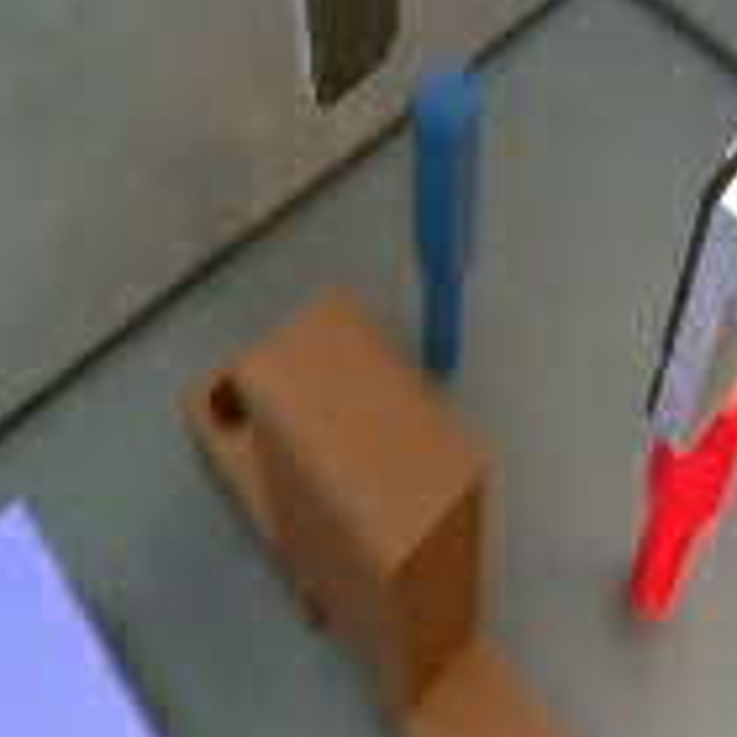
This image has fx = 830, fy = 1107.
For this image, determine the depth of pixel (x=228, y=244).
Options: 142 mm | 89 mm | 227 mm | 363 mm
363 mm
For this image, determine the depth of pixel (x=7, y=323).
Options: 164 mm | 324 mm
324 mm
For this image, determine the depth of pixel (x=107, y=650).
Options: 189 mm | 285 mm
285 mm
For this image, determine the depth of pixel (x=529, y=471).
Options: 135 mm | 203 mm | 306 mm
306 mm
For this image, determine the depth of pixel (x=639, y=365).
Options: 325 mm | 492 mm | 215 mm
325 mm
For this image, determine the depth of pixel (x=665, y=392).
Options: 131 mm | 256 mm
131 mm
